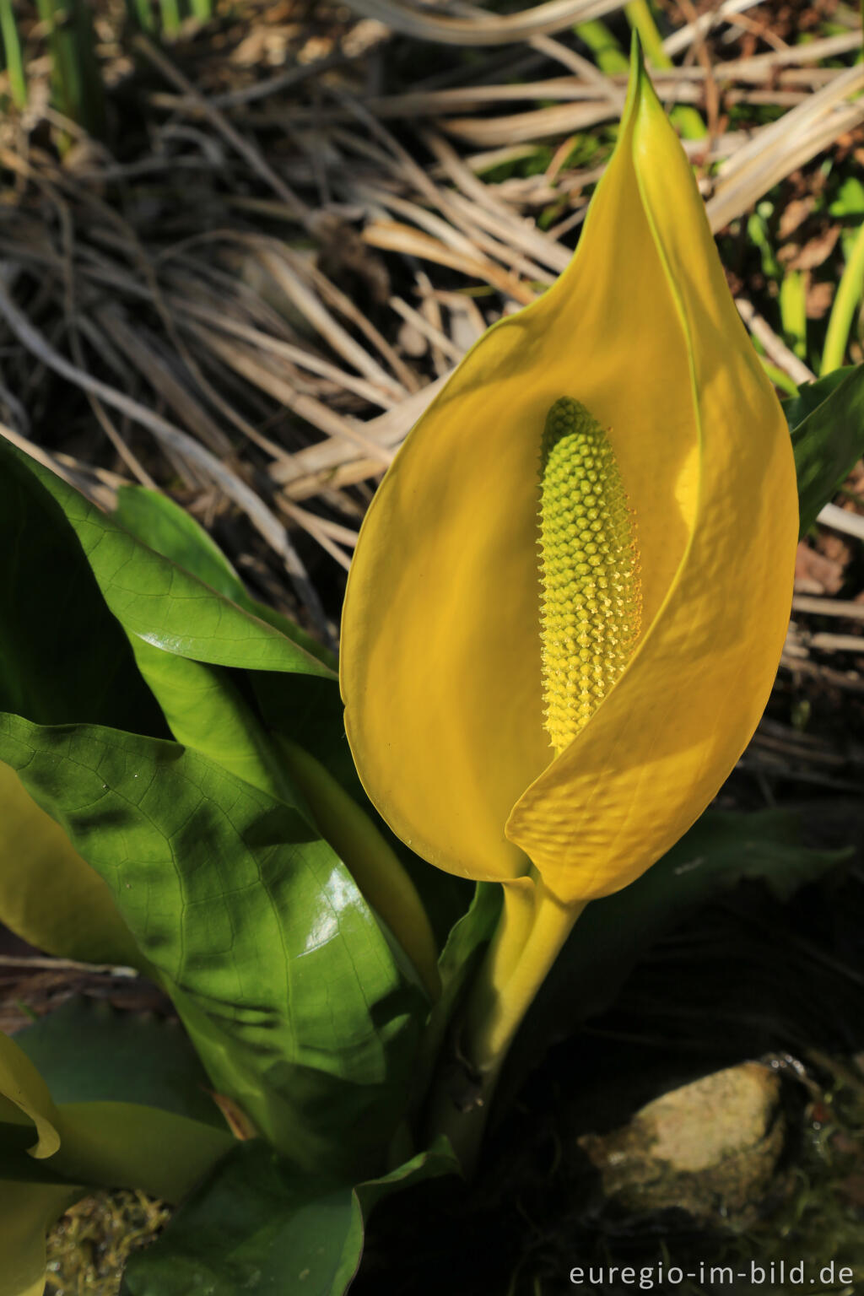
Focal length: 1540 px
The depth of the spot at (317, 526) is 67 cm.
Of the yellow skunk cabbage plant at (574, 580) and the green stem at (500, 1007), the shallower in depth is the yellow skunk cabbage plant.
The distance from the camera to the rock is 51 cm.
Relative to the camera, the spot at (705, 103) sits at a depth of 71 cm.
